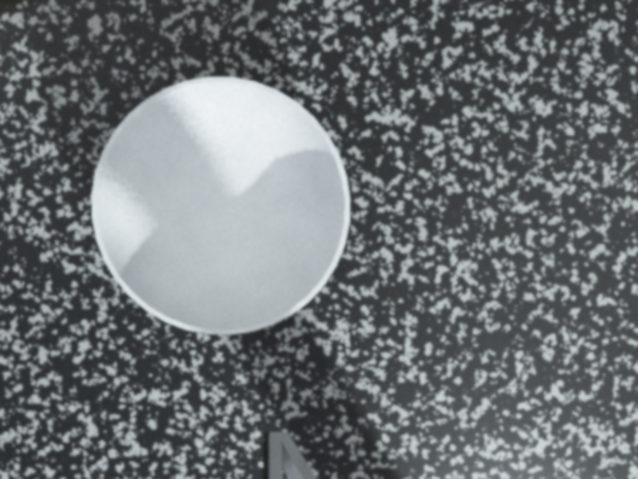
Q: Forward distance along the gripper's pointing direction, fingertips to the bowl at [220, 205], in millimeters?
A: 307
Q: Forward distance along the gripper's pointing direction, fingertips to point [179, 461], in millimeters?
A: 294
